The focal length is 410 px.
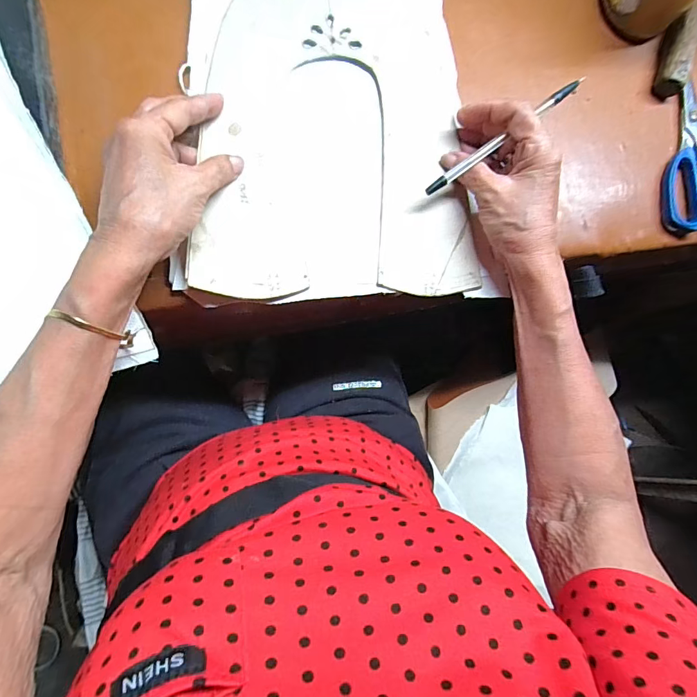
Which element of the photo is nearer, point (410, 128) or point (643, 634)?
point (643, 634)

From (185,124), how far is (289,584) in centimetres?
28.6

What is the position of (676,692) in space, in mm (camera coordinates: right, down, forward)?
(139, 146, 175)

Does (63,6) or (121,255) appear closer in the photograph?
(121,255)

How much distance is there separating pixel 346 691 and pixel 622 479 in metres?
0.23

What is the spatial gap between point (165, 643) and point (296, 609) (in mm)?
58

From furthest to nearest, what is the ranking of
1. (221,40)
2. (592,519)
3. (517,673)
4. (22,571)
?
(221,40), (592,519), (22,571), (517,673)

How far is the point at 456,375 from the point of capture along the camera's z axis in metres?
0.65

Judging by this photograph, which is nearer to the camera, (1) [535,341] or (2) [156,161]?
(2) [156,161]

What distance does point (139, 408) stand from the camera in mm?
408

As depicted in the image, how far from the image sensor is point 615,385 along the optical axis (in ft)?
2.36

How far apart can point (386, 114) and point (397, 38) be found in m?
0.07

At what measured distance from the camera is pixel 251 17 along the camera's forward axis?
0.32 meters

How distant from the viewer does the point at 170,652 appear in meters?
0.18

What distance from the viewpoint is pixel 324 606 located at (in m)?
0.20

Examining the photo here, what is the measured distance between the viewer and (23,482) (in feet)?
0.72

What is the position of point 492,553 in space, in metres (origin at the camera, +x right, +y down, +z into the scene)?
(0.081, 0.115, 0.230)

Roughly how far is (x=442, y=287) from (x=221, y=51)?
24.7 cm

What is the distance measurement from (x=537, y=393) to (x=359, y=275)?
16.7cm

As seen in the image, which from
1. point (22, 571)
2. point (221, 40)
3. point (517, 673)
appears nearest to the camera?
point (517, 673)

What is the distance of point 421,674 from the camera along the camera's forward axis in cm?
17.9

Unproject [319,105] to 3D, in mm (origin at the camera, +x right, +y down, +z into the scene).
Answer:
(-23, -196, 332)

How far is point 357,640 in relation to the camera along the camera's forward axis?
18.7 centimetres
